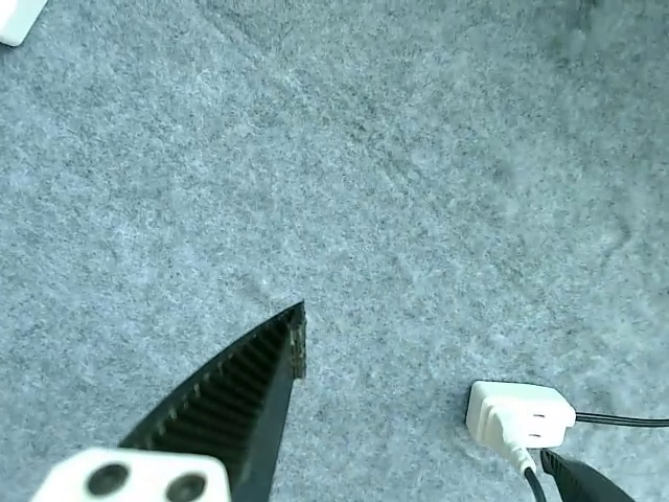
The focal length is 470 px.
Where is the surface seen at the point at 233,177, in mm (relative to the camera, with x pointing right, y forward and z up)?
(-48, 222, 35)

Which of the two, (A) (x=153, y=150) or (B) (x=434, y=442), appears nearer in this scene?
(A) (x=153, y=150)

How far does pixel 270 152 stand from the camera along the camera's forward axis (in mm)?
221

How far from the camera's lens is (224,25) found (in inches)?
8.10

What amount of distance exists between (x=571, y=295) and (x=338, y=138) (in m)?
0.15

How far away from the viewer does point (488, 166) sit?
0.23 meters

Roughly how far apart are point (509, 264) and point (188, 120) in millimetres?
174

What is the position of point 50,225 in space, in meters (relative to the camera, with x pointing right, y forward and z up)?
(-0.131, 0.219, 0.012)

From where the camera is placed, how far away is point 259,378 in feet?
0.34

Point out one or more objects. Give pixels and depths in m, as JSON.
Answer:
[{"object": "white socket block", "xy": [520, 413], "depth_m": 0.247}]

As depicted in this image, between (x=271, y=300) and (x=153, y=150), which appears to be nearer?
(x=153, y=150)

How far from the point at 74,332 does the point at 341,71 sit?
0.587 feet

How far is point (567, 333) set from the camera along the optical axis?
0.857 feet

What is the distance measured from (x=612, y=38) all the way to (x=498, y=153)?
0.07 meters

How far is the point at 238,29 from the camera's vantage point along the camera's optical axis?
207 millimetres

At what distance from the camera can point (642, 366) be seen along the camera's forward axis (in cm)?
27.1

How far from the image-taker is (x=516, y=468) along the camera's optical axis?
22.1 centimetres

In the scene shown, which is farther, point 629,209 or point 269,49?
point 629,209
